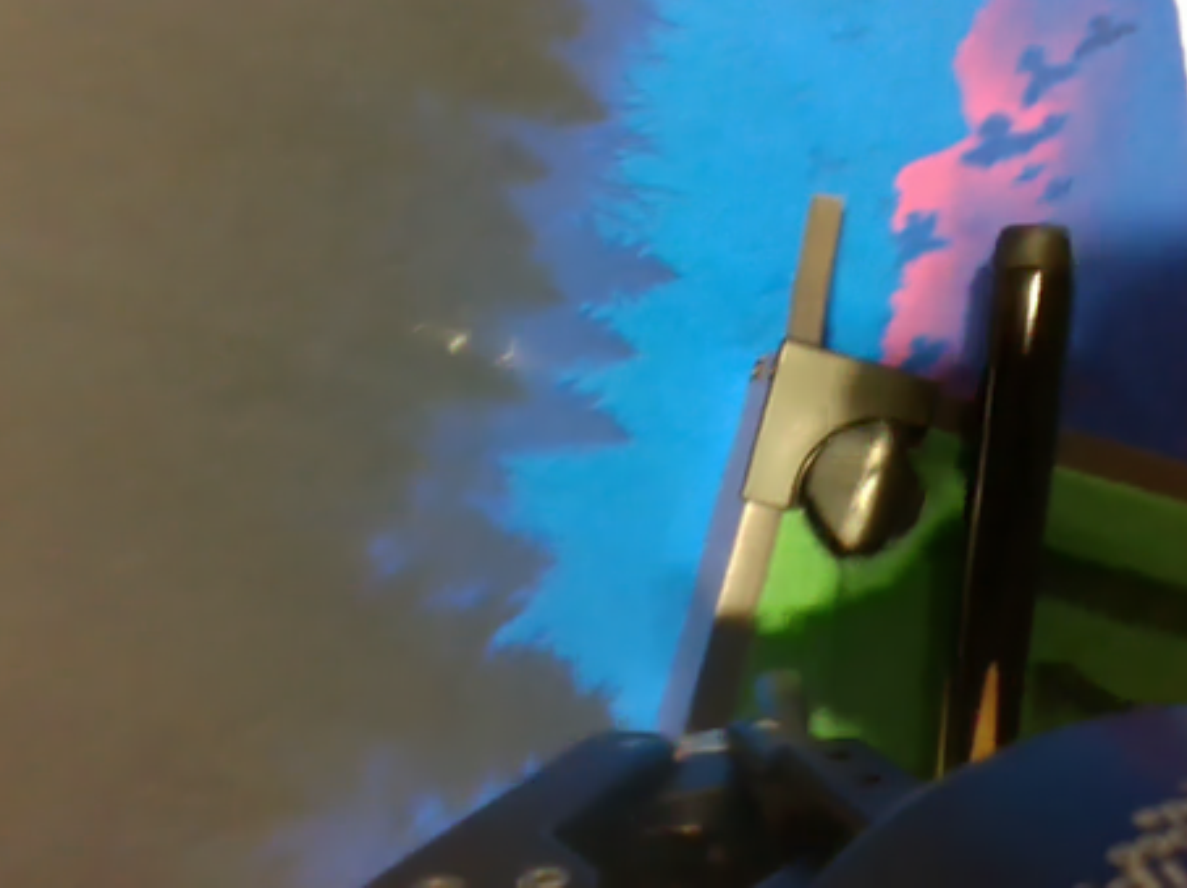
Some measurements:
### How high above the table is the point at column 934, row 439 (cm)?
7.3cm

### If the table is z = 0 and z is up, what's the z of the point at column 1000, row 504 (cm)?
8.6cm

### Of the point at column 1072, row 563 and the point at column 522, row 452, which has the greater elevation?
the point at column 1072, row 563

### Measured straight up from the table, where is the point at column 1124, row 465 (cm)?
7.2cm

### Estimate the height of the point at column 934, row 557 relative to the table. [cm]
5.6cm

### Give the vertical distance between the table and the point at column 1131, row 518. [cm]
7.4cm

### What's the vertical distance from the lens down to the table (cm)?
34.6cm

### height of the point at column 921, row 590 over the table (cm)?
5.5cm

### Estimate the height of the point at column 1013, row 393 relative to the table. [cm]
8.9cm

